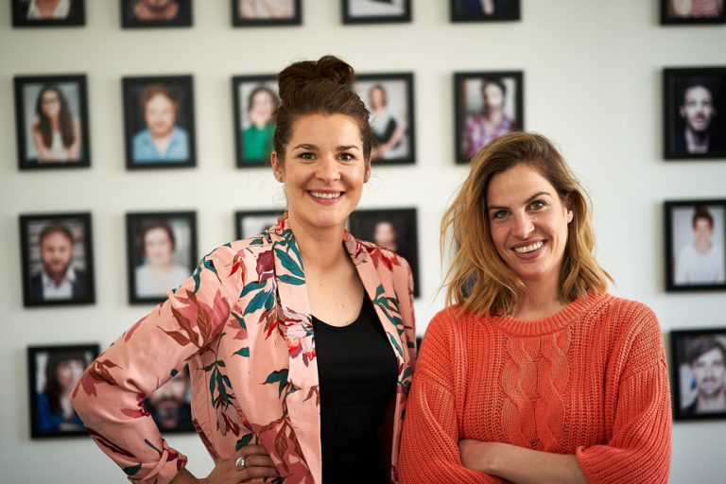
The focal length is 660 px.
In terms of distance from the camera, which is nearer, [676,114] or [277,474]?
[277,474]

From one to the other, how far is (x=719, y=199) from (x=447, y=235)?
128 cm

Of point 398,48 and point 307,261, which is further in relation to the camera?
point 398,48

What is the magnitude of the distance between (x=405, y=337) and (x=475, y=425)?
0.37m

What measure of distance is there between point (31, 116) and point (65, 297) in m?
0.80

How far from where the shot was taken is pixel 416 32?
2955 millimetres

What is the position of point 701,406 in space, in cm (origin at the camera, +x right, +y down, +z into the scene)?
(155, 75, 304)

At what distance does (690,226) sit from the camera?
305cm

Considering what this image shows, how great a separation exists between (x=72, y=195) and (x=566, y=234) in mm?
2156

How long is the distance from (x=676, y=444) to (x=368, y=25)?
2.37 meters

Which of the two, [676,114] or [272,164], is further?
[676,114]

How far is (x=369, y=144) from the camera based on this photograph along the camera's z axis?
1.90m

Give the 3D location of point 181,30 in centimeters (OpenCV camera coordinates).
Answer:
(-80, -93, 292)

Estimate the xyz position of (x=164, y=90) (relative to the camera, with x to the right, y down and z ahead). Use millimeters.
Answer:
(-871, -664, 2902)

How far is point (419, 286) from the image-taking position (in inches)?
117

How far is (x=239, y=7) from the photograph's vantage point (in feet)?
9.53

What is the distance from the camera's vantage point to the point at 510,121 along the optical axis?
298 centimetres

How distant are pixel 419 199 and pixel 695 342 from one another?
1.43m

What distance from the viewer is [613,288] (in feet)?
9.93

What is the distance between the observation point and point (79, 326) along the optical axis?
2.93 metres

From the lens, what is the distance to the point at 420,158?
2.98 metres
